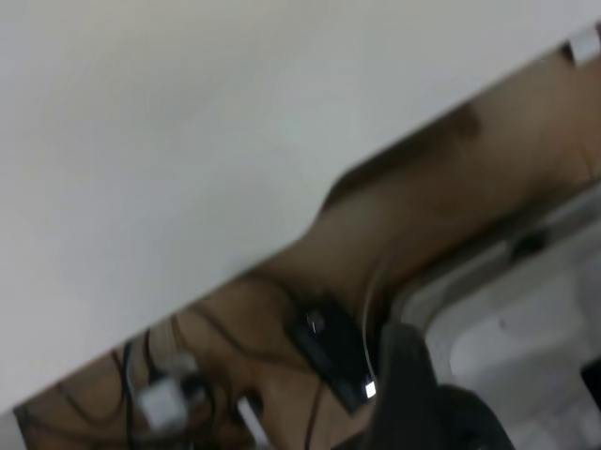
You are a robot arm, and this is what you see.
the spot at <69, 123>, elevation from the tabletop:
0 centimetres
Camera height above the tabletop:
42 centimetres
